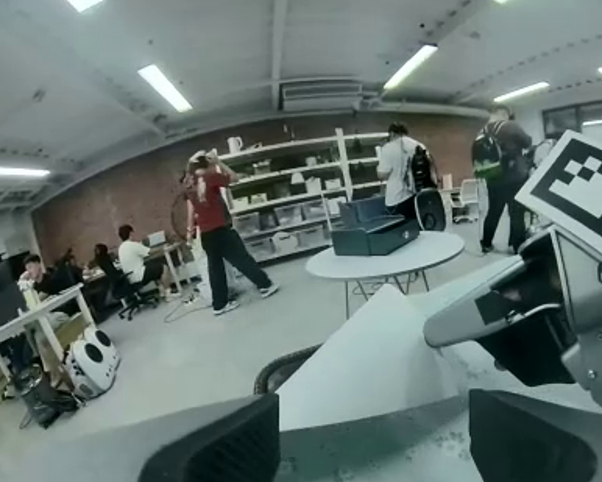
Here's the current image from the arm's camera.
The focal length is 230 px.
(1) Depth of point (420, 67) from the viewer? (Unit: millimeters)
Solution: 3146 millimeters
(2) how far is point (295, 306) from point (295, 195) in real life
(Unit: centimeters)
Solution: 223.3 centimeters
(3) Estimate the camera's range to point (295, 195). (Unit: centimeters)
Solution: 392.3 centimeters
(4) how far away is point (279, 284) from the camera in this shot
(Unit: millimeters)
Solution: 2922 millimeters
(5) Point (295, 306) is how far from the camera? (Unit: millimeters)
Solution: 2125 millimeters
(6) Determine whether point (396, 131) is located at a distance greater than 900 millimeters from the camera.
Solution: yes
